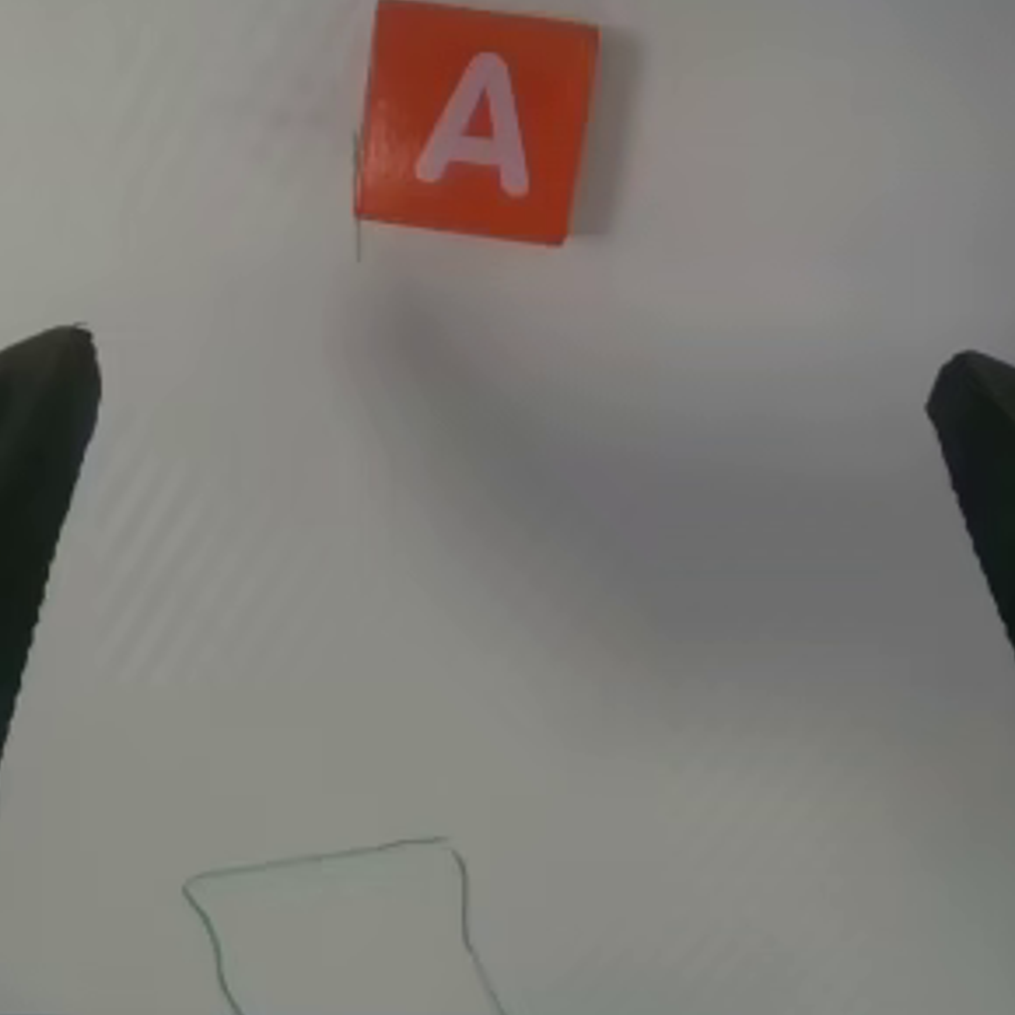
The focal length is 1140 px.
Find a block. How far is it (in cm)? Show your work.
Pixel: (481, 124)
Opposite edges: (364, 108), (583, 135)
Span in pixels = sqrt((583 - 364)^2 + (135 - 108)^2) = 221 px
True span ≈ 3.0 cm
Distance from the camera = focal length * true span / span in pixels = 1140 * 3.0 / 221 = 15.5 cm
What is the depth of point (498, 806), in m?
0.198
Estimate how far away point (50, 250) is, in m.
0.176
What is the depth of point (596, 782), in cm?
19.6
